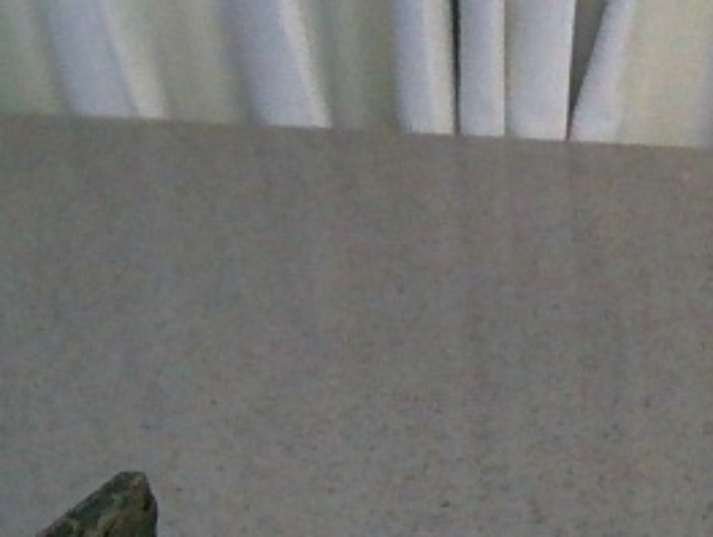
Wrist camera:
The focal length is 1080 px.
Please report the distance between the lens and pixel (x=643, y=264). 56.1 centimetres
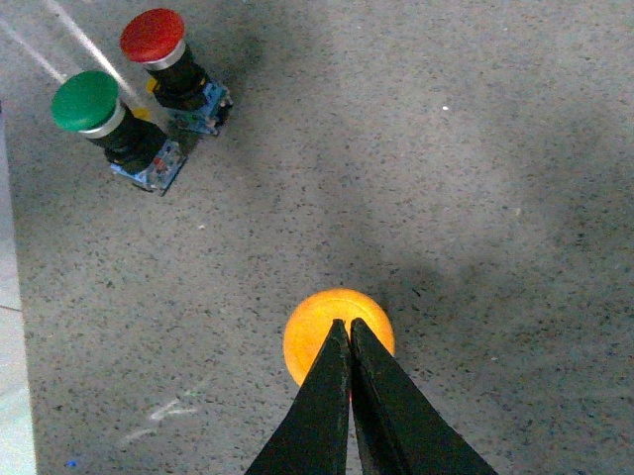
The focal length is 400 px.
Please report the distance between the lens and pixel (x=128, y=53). 22.1 centimetres
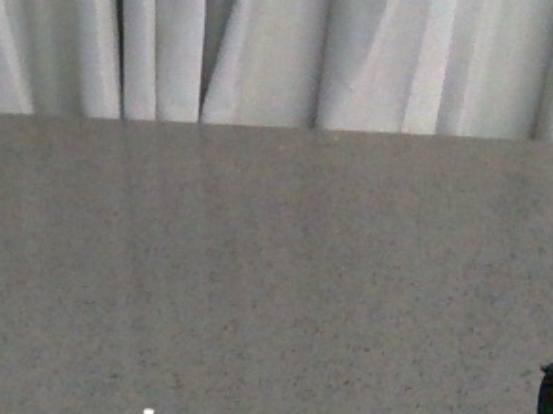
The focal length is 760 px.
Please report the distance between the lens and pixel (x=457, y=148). 68.0 centimetres
